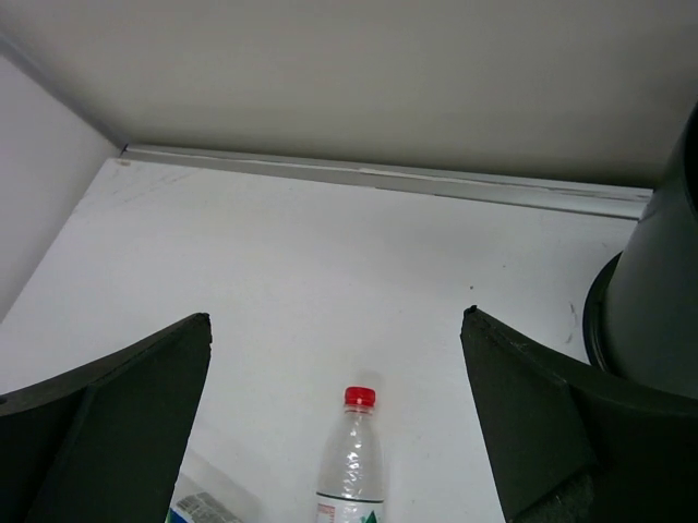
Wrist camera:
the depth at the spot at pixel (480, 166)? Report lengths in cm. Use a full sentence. From the lens, the spot at pixel (480, 166) is about 58.1 centimeters away.
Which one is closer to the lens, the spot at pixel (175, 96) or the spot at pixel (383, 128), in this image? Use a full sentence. Measured from the camera, the closer of the spot at pixel (175, 96) and the spot at pixel (383, 128) is the spot at pixel (383, 128).
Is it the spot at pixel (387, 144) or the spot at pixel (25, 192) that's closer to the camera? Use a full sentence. Comparing the spot at pixel (387, 144) with the spot at pixel (25, 192), the nearer to the camera is the spot at pixel (387, 144).
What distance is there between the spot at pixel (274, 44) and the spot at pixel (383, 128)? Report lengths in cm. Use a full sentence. Taking depth into account, the spot at pixel (274, 44) and the spot at pixel (383, 128) are 17.1 centimeters apart.
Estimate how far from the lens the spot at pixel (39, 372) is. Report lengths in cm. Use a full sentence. The picture puts the spot at pixel (39, 372) at a depth of 63.6 centimeters.
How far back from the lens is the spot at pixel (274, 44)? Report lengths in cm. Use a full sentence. The spot at pixel (274, 44) has a depth from the camera of 50.8 centimeters.
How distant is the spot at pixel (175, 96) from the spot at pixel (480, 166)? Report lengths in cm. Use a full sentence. A string stretched from the spot at pixel (480, 166) to the spot at pixel (175, 96) would measure 48.1 centimeters.
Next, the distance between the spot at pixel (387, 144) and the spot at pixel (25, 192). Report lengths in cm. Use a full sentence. A string stretched from the spot at pixel (387, 144) to the spot at pixel (25, 192) would measure 62.7 centimeters.
